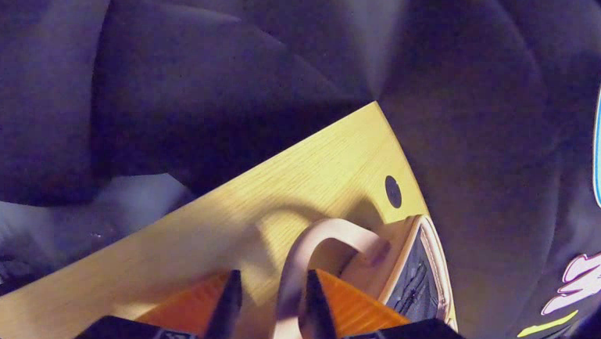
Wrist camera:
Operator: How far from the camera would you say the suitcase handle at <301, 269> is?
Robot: 142 millimeters
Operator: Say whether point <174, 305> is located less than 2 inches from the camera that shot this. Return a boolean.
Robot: false
